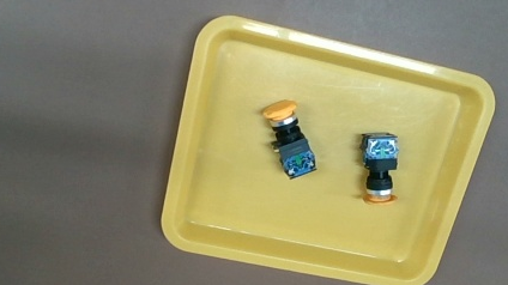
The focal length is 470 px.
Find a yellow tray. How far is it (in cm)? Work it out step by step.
Location: (246, 211)
Opposite edges: (179, 126), (463, 194)
Size in pixels = √((463 - 179)² + (194 - 126)²) = 292 px
True size ≈ 33.1 cm
Distance from the camera = focal length × true size / size in pixels = 470 × 33.1 / 292 = 53.3 cm
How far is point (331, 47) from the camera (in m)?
0.48
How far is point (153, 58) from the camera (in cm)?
49.9
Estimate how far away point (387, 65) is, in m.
0.49
